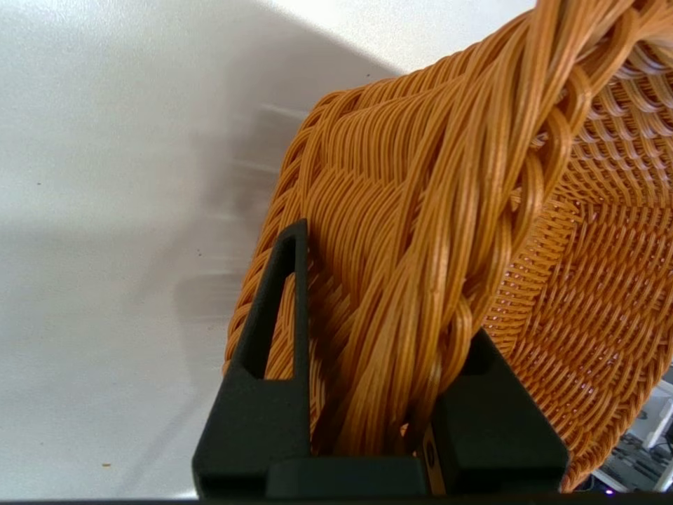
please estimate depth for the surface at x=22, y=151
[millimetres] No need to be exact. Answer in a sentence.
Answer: It's roughly 109 mm from the lens.
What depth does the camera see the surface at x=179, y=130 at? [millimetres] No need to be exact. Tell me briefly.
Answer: Looks like 134 mm.
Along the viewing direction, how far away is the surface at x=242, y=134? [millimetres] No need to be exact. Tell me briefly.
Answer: Around 149 mm.
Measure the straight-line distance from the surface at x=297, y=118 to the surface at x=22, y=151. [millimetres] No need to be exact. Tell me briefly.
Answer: Best guess: 87 mm.
